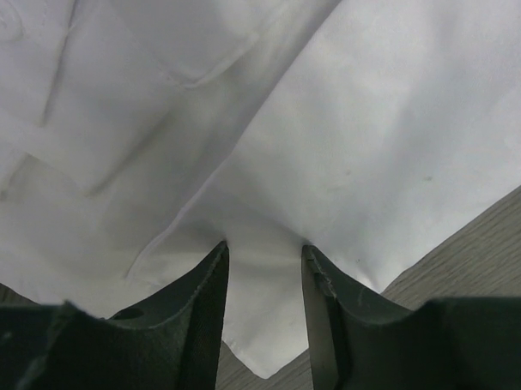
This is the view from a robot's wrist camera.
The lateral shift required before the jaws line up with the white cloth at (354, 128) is 3 centimeters right.
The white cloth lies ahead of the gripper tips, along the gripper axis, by 1 centimeter.
